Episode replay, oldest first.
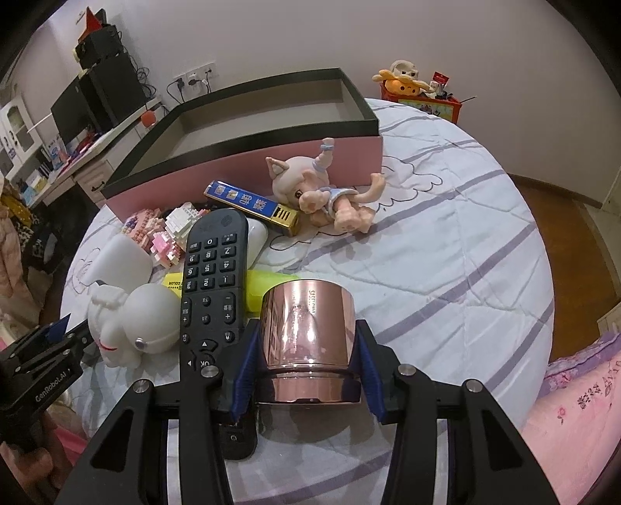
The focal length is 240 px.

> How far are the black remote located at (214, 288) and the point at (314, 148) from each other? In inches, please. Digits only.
4.8
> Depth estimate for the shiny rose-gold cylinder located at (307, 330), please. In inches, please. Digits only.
3.7
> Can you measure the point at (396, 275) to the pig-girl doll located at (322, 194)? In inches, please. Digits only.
2.6
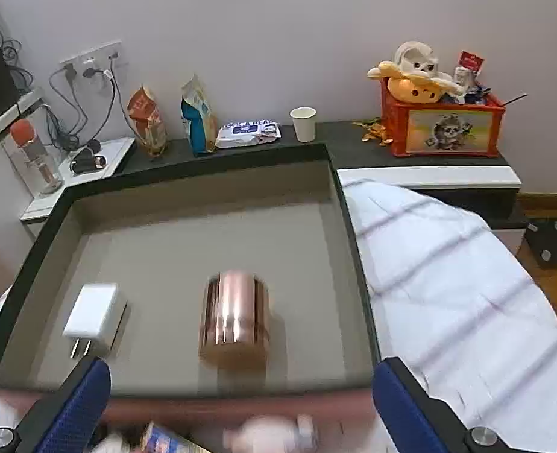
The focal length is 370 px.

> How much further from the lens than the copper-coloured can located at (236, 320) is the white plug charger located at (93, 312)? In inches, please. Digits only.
1.6
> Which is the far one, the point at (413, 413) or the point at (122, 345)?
point at (122, 345)
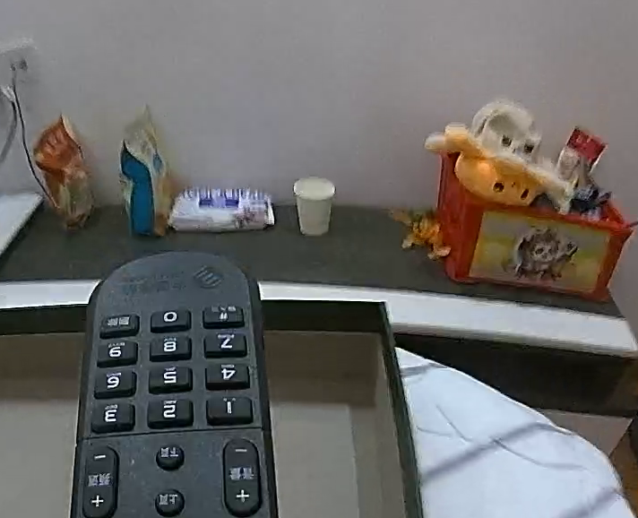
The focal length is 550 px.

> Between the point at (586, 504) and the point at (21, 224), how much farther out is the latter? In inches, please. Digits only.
29.9
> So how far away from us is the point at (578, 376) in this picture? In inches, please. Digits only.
35.3
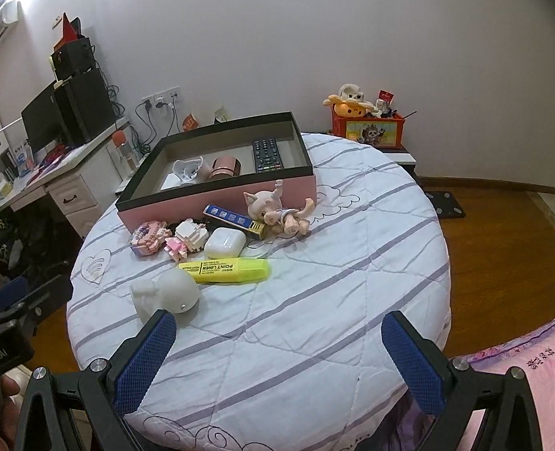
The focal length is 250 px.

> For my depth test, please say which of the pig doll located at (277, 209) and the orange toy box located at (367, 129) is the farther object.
orange toy box
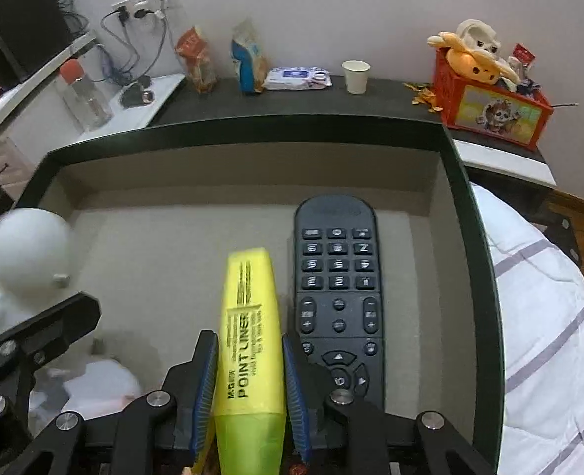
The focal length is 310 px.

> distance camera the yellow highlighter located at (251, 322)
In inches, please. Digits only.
4.5
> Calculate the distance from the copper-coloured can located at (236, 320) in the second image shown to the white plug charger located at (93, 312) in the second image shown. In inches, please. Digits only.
5.0
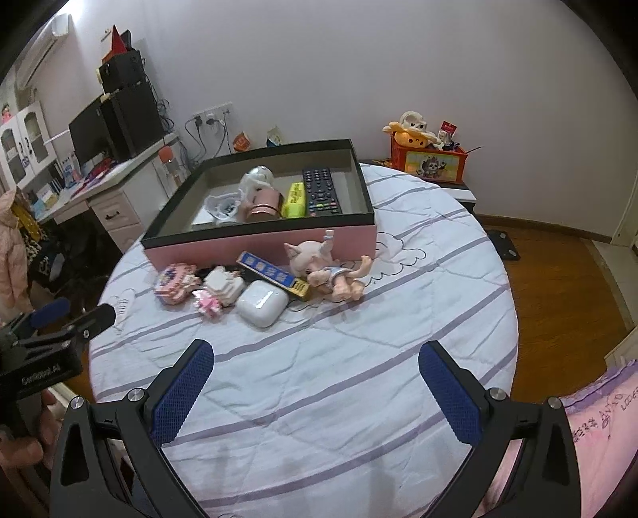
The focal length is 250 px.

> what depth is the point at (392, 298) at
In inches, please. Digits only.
8.7
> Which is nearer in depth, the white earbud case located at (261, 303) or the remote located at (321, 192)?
white earbud case
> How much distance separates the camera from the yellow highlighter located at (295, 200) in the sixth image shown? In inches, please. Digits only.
12.8
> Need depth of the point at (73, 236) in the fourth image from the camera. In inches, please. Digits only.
60.1
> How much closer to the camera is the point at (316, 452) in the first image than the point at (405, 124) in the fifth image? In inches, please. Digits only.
2.4
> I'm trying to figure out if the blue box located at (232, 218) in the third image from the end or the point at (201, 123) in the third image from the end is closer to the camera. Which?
blue box located at (232, 218) in the third image from the end
